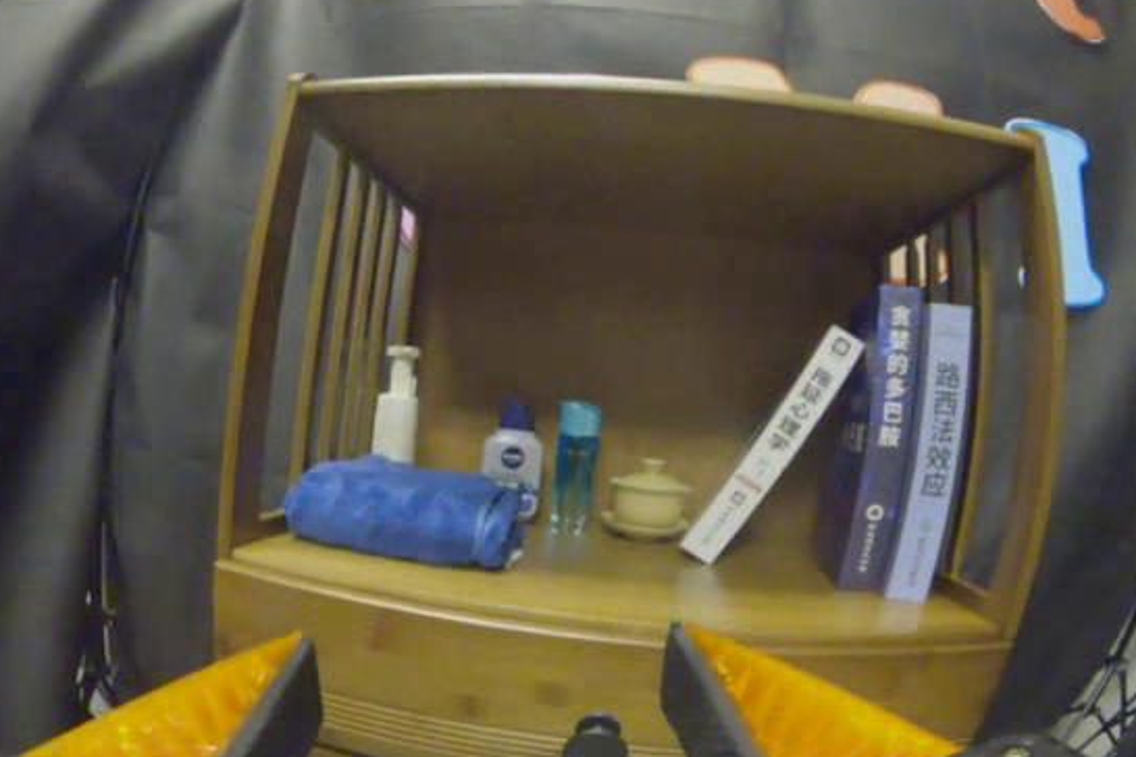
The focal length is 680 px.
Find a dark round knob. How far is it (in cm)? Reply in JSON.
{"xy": [591, 753], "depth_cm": 33.3}
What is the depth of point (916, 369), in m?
0.467
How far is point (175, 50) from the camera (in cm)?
79.3
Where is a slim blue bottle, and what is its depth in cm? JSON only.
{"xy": [573, 487], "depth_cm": 68.0}
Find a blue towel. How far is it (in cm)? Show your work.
Pixel: (369, 504)
Opposite edges: (292, 491), (520, 530)
Apparent span = sqrt((520 - 292)^2 + (530 - 491)^2) = 231 px
Physical span: about 17.3 cm
Depth = focal length * physical span / apparent span = 680 * 17.3 / 231 = 50.9 cm
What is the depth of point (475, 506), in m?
0.494
